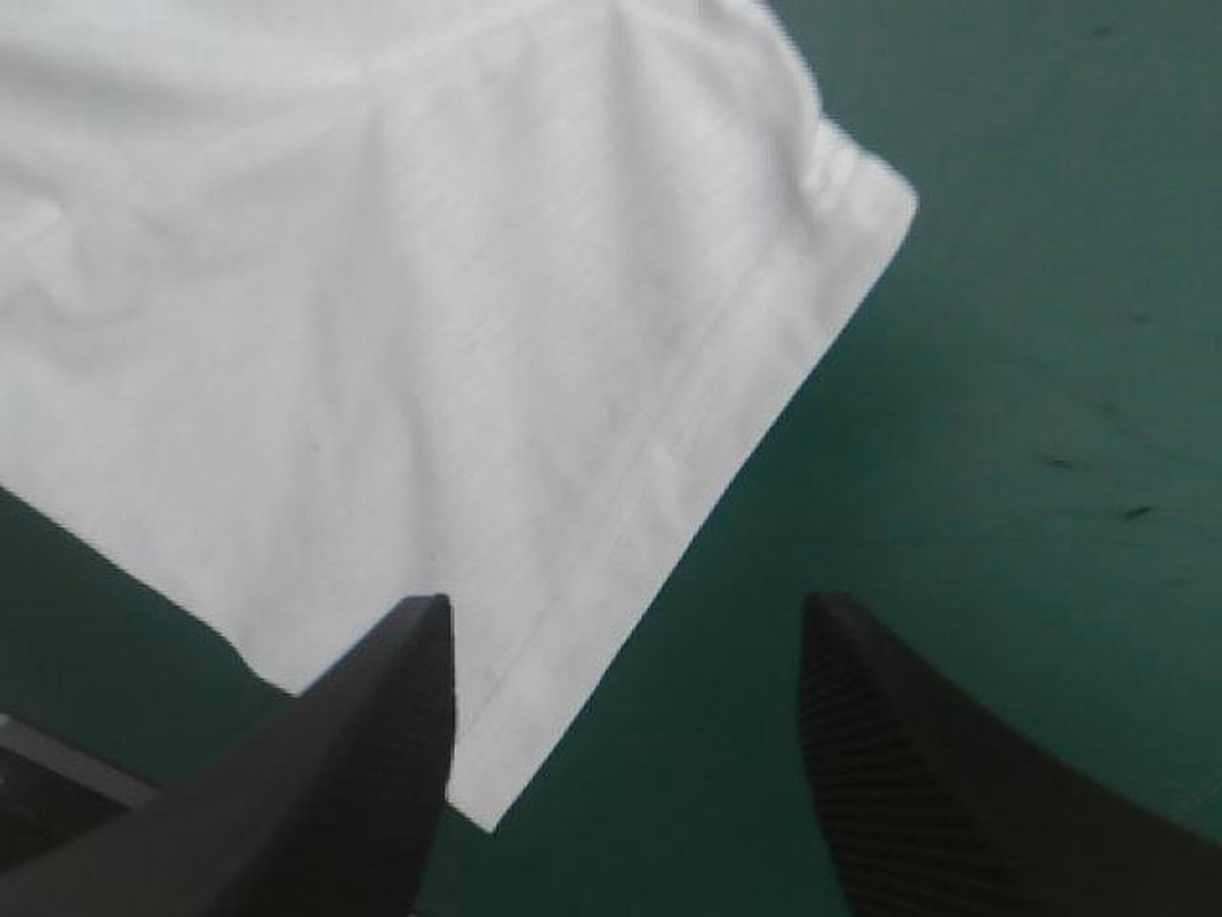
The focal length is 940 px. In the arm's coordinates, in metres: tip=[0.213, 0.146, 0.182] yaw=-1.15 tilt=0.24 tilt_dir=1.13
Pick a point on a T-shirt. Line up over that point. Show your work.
T-shirt: at (421, 363)
Going straight down, the gripper lands at: (681, 485)
Offset right in the image ≈ -0.061 m
Offset up in the image ≈ 0.026 m
Image right, in the arm's axes = (cos(yaw), sin(yaw)) = (cos(-1.15), sin(-1.15)) = (0.408, -0.913)
Image up, in the arm's axes = (-sin(yaw), cos(yaw)) = (0.913, 0.408)
Move = offset right * image right + offset up * image up = -0.061 * (0.408, -0.913) + 0.026 * (0.913, 0.408) = (-0.001, 0.066) m
New position = tip + move = (0.213, 0.146) + (-0.001, 0.066) = (0.212, 0.212) m
Length of the move = sqrt((-0.001)^2 + 0.066^2) = 0.066 m
Lined up before the move (within 0.02 m)? 0.066 >= 0.02, so no
